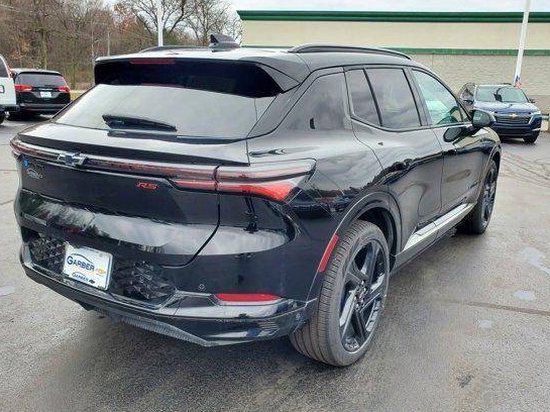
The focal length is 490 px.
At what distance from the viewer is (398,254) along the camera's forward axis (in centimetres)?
316

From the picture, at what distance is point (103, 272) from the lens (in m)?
2.32

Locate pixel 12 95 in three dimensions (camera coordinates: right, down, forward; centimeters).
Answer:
(-757, -318, 1435)

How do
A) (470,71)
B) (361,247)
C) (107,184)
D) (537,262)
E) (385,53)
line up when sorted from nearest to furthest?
(107,184) < (361,247) < (385,53) < (537,262) < (470,71)

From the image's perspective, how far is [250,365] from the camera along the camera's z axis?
2.81 meters

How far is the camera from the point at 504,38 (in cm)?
2583

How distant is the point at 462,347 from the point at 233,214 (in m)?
1.85

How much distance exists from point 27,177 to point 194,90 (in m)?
1.01

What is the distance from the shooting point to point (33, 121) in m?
17.6

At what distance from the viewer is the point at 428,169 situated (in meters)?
3.43

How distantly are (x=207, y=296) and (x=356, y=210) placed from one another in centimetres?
90

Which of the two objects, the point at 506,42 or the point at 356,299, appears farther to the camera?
the point at 506,42

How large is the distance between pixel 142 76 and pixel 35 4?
33710 mm

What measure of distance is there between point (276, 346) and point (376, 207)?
3.47 ft

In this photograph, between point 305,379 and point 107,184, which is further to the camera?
point 305,379

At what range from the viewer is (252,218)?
6.85 feet

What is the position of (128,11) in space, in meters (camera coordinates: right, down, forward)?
(-14.28, -18.94, 48.68)

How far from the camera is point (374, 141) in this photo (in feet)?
9.32

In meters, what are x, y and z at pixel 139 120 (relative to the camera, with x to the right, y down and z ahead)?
(-0.67, -0.42, 2.46)

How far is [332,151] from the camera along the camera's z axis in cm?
243

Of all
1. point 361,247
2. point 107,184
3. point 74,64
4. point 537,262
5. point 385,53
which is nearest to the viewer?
point 107,184

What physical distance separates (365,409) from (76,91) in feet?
118

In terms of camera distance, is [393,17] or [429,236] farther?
[393,17]
